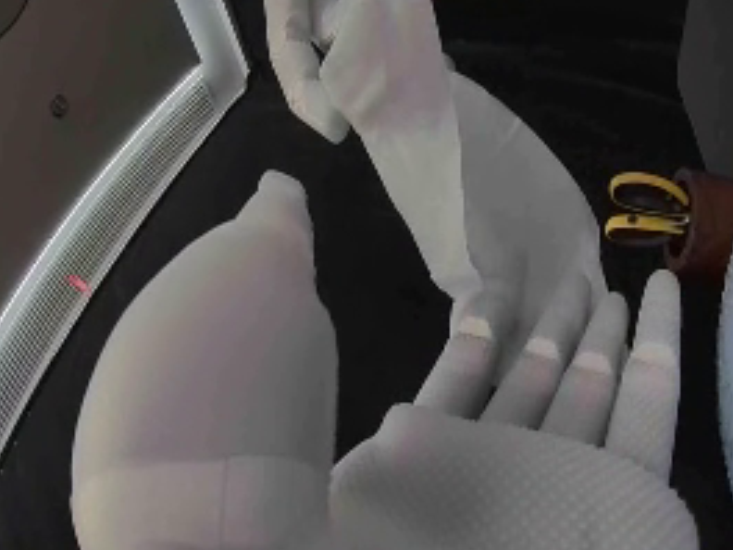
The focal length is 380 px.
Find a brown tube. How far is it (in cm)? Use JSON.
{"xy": [714, 204], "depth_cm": 25.6}
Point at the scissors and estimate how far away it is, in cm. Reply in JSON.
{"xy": [653, 209], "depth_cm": 29.8}
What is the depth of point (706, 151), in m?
0.398
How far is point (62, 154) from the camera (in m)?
1.000
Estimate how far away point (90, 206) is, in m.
1.134
